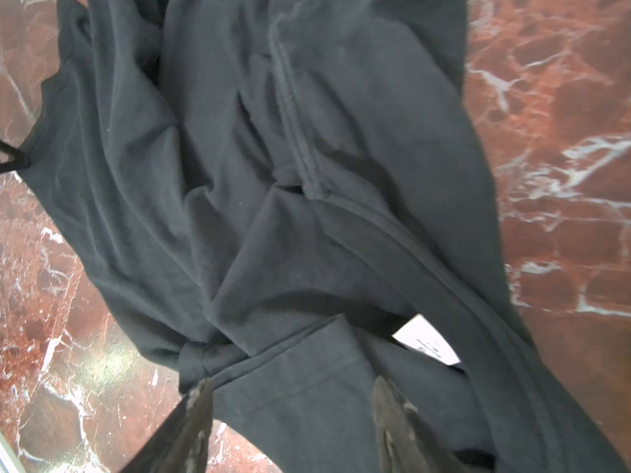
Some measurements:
white label position in the image = (426, 340)
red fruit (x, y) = not in view
